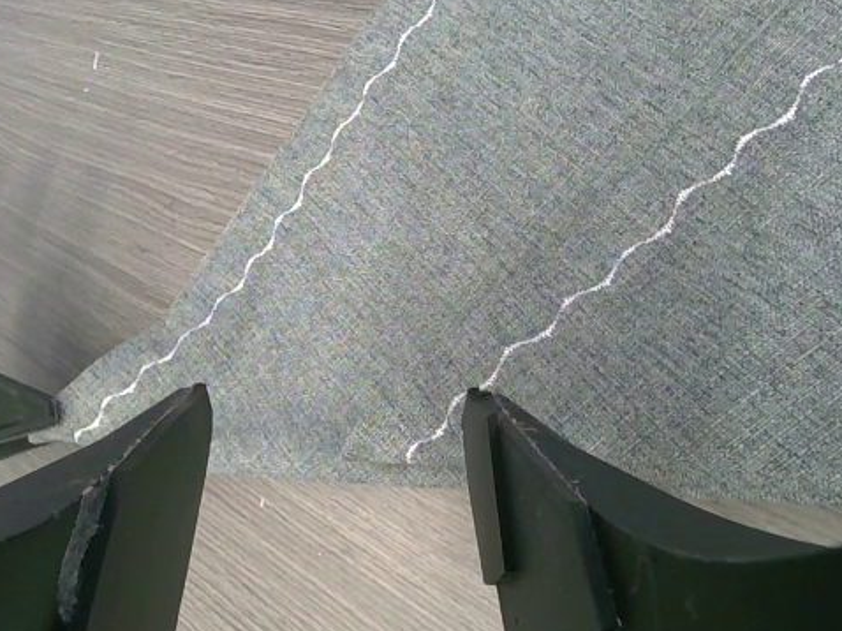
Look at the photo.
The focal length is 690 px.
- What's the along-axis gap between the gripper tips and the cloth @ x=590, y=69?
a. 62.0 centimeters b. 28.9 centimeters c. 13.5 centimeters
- c. 13.5 centimeters
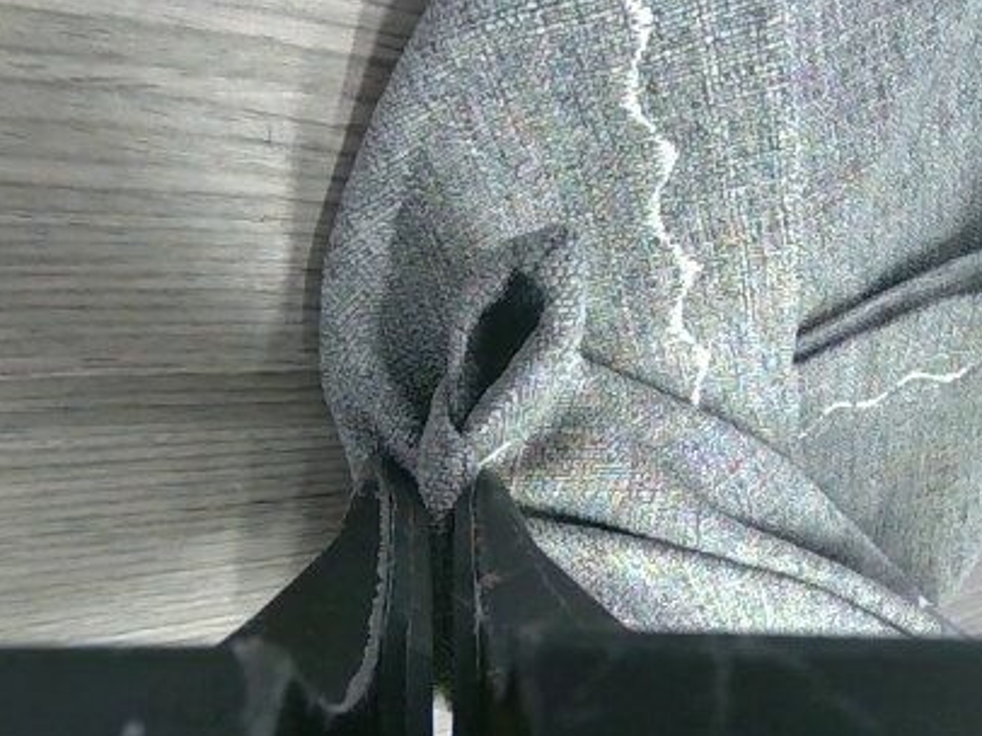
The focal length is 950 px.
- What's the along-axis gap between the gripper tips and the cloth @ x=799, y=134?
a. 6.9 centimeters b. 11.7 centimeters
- a. 6.9 centimeters
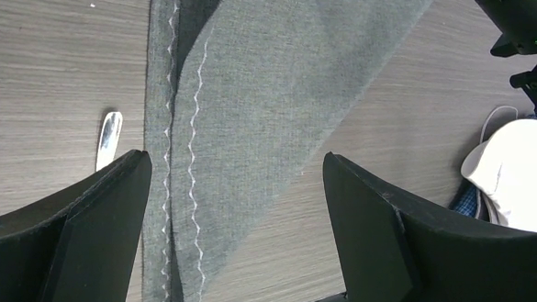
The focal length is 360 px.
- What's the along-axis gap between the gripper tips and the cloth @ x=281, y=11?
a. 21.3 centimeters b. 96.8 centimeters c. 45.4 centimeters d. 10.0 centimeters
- a. 21.3 centimeters
